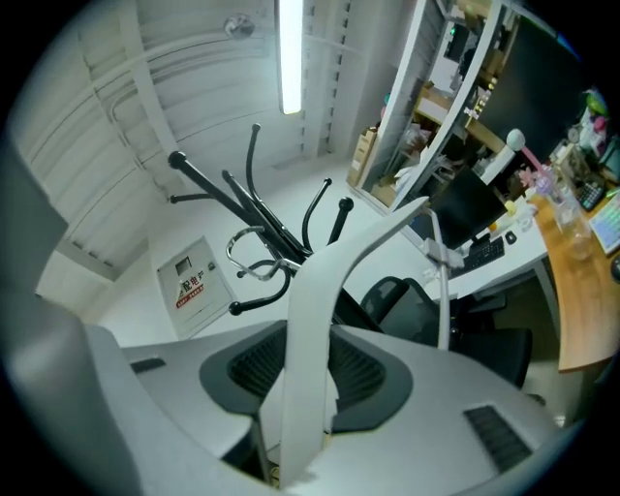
Which object lies further away from the lens, the point at 415,302 or the point at 250,338?
point at 415,302
Is a rack in the frame? (Y/N)
Y
how far is it the point at 367,211 to the point at 286,249
[mm] Number only.
1488
